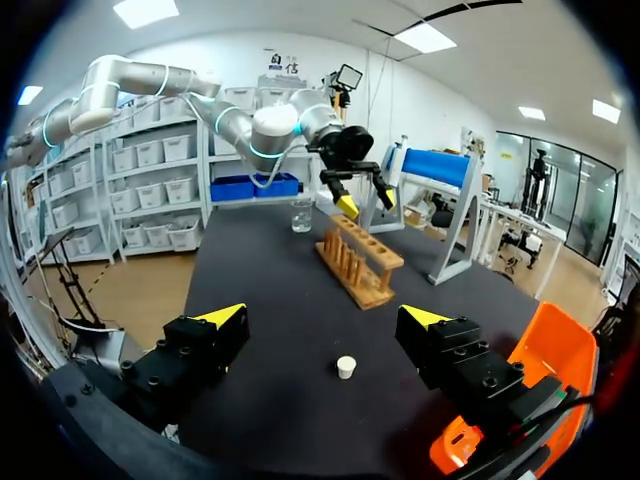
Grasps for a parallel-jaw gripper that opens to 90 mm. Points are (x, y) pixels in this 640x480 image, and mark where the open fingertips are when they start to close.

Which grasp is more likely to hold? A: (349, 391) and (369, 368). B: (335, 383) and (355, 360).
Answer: B

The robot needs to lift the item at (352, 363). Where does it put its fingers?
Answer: [[328, 368], [361, 374]]

